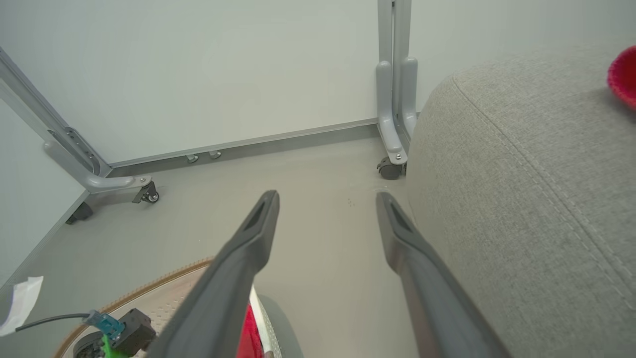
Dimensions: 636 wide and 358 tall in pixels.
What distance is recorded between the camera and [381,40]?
0.585 meters

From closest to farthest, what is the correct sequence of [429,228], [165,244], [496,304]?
[496,304] < [429,228] < [165,244]

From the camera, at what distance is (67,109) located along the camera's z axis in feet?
2.239

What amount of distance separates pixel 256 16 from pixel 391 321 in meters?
0.682

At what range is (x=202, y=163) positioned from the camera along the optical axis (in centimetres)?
85.7

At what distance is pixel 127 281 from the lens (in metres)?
0.562

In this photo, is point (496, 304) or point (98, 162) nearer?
point (496, 304)

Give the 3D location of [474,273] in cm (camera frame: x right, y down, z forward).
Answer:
(13.3, 8.1, 20.3)

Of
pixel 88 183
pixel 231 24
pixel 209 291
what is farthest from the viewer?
pixel 88 183

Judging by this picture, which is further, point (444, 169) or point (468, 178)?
point (444, 169)

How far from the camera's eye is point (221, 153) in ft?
2.895

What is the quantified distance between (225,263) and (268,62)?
25.09 inches

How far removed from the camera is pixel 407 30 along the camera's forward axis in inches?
22.31

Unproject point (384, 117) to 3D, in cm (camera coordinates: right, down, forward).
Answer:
(19.1, -17.3, 68.9)

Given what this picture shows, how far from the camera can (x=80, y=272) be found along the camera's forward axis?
61.0cm

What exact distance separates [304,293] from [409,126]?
1.627 feet

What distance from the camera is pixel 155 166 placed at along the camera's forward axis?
0.894 metres

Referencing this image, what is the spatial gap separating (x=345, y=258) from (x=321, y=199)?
178 mm

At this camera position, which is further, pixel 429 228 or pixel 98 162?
pixel 98 162

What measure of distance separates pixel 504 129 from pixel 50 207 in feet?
3.205

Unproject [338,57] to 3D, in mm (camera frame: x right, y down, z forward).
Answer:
(52, -305, 612)

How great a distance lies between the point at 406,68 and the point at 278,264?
0.565m

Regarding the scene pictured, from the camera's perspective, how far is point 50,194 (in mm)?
620
